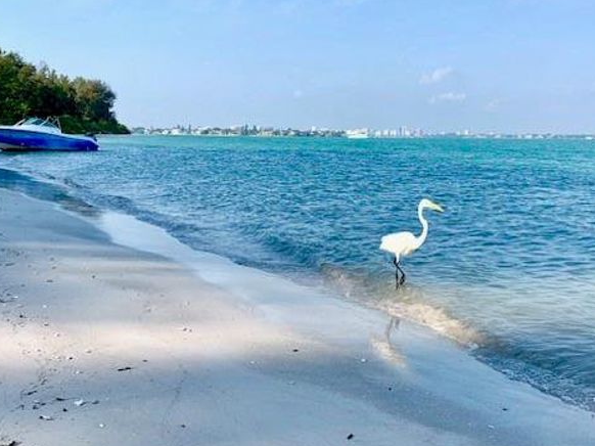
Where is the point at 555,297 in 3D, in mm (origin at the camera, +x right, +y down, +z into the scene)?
(4253, 1220, 9395)

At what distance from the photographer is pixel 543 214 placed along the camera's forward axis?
67.5 ft

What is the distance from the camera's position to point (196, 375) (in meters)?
5.23

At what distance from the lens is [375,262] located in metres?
12.2

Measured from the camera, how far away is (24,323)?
627 cm

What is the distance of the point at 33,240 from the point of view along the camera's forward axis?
1146cm

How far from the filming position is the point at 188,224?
57.3 ft

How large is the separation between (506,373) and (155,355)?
3669mm

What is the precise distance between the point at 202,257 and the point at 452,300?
17.6 feet

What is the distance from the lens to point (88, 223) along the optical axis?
15.4 metres

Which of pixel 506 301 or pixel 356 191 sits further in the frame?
pixel 356 191

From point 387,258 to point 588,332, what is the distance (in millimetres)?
5360

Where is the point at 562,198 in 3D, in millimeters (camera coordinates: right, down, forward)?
(12466, -1130, 26665)

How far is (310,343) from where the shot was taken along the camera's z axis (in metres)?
6.52

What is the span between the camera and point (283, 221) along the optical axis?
17821mm

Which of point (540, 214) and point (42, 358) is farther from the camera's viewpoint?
point (540, 214)

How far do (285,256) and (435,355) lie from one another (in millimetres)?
6754

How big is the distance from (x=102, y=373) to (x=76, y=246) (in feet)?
23.1

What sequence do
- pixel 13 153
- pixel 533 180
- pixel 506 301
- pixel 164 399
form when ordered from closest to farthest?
pixel 164 399, pixel 506 301, pixel 533 180, pixel 13 153

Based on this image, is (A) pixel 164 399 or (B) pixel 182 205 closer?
(A) pixel 164 399

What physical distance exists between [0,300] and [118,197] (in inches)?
695

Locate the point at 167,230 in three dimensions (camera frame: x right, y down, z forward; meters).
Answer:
(-3.63, 0.21, 16.15)

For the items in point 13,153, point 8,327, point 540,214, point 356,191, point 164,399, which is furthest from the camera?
point 13,153
